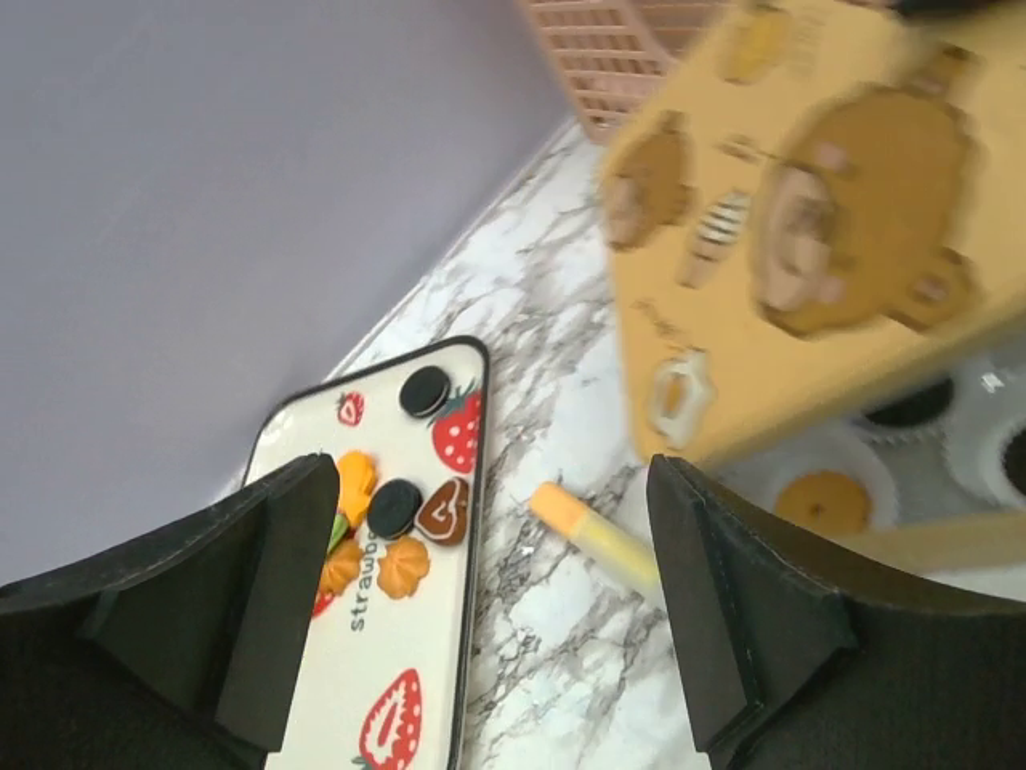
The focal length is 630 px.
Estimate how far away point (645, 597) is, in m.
0.35
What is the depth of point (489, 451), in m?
0.47
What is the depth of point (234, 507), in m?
0.11
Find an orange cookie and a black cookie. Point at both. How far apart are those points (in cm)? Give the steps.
Orange cookie: pixel (828, 504), depth ≈ 31.1 cm
Black cookie: pixel (396, 501), depth ≈ 46.7 cm
Gap in the image plane ≈ 24.6 cm
Depth gap = 46.7 - 31.1 = 15.6 cm
Total distance = √(gap in the image plane² + depth gap²) = √(24.6² + 15.6²) = 29.1 cm
